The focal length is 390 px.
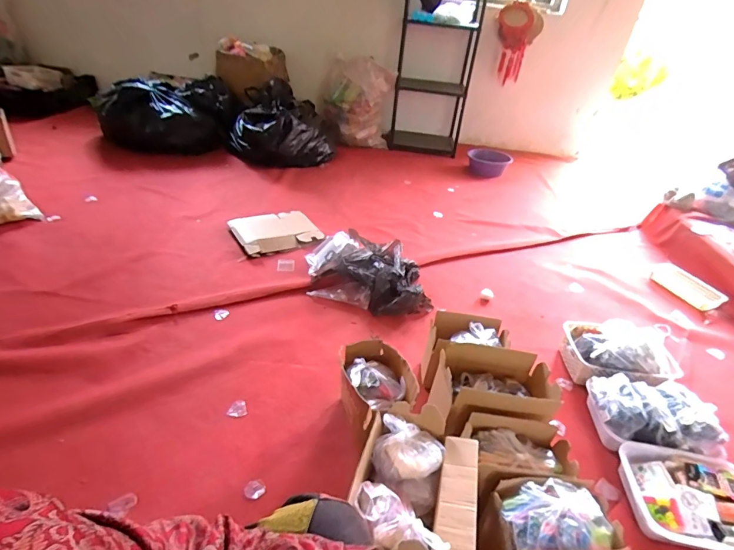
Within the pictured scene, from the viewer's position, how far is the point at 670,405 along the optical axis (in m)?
1.015

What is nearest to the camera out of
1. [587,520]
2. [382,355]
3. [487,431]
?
[587,520]

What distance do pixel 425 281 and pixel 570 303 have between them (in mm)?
591

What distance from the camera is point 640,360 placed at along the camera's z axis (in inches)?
44.93

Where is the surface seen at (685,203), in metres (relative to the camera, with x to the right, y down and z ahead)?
(1.722, -0.386, 2.135)

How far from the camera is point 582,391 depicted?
1148 mm

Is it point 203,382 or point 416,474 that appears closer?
point 416,474

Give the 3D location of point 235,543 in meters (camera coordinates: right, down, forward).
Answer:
(-0.103, 0.210, 0.309)

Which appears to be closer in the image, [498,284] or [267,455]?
[267,455]

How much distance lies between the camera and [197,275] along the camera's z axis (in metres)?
1.386

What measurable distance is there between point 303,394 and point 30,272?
1.007 m

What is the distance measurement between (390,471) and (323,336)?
0.563 metres

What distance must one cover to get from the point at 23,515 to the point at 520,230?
2244 mm

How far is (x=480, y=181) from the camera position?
108.65 inches

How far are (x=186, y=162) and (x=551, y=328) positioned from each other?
1.952 meters

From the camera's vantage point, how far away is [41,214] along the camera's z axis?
5.044 ft

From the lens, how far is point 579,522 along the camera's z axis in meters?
0.648

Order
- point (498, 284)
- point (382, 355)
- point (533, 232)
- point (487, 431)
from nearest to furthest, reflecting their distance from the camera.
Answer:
point (487, 431) → point (382, 355) → point (498, 284) → point (533, 232)

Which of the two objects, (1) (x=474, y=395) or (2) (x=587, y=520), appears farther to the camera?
(1) (x=474, y=395)

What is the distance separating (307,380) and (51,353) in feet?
2.254

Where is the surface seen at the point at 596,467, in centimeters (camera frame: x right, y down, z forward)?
(57.3, 48.2, 98.7)

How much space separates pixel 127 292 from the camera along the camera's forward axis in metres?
1.229

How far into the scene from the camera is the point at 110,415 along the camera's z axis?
94.0 cm
